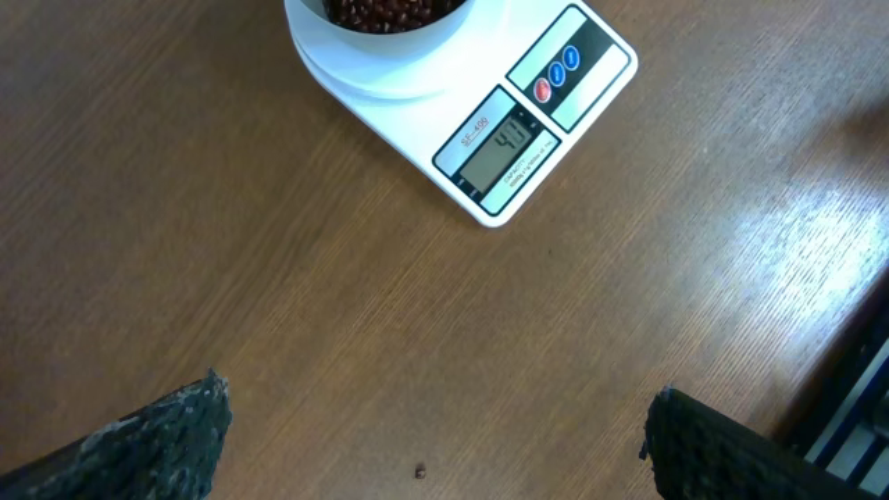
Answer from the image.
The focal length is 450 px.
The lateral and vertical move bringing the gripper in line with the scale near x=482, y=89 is 2.4 cm to the right and 3.8 cm up.
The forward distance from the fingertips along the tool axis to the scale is 23.4 cm.
